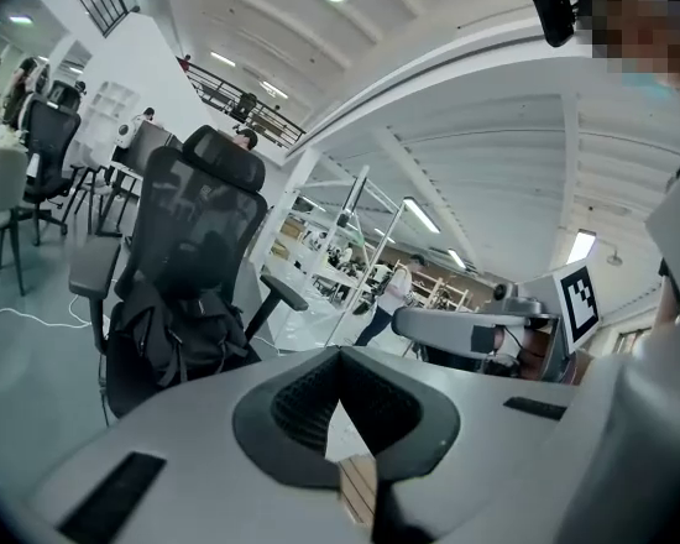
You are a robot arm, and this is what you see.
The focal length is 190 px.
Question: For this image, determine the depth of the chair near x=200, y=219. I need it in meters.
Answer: 0.604 m or so.

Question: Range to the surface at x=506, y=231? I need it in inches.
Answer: I'd estimate 101.6 in.

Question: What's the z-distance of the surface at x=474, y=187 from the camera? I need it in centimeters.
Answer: Roughly 211.6 cm from the viewpoint.

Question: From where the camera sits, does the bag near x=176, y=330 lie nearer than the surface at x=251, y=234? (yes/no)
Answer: yes

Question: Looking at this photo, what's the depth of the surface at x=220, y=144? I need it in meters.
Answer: Maybe 0.568 m.

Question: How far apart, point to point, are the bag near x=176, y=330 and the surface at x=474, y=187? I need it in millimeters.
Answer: Approximately 3174 mm.

